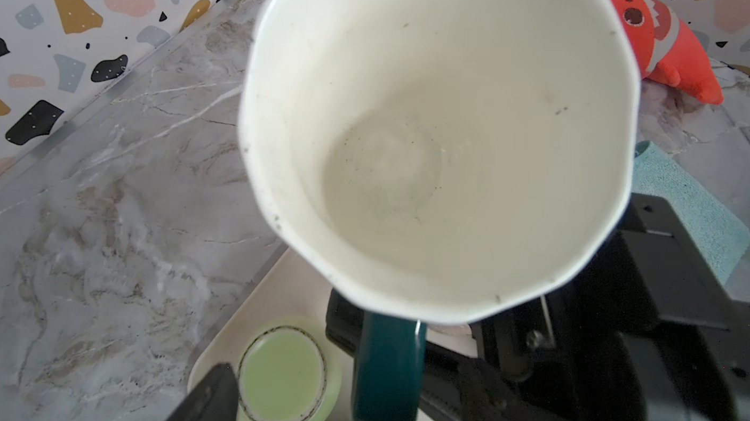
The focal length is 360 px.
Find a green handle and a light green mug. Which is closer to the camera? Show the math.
Green handle: pixel (383, 419), depth ≈ 9.0 cm
Light green mug: pixel (288, 372), depth ≈ 23.0 cm
Comparison: 9.0 < 23.0
Answer: green handle
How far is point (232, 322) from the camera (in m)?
0.334
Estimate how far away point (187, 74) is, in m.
0.454
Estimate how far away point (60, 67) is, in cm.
40.5
